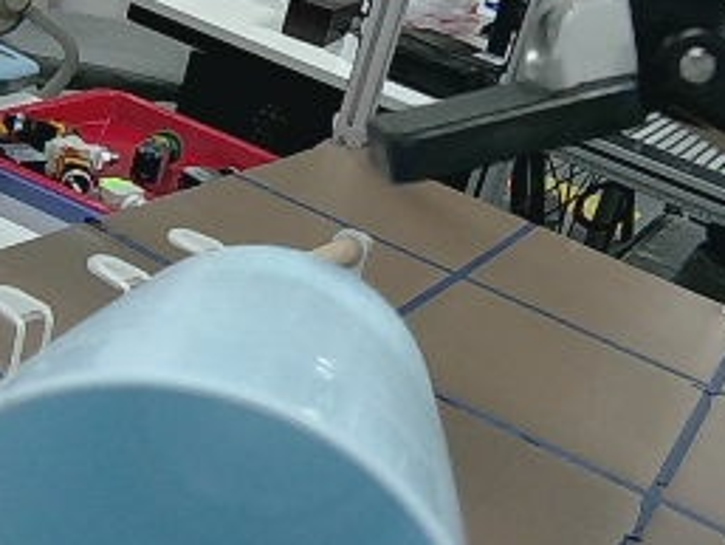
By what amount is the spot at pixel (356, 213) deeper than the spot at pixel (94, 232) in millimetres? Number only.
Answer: 229
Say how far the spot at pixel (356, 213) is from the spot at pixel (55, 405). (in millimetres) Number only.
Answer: 1047
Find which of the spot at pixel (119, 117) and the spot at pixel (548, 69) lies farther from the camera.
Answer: spot at pixel (119, 117)
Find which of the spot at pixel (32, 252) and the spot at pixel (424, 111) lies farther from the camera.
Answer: spot at pixel (32, 252)
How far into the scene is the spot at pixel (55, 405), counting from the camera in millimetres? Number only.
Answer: 193
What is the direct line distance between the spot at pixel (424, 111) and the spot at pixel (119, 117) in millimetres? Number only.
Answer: 1279
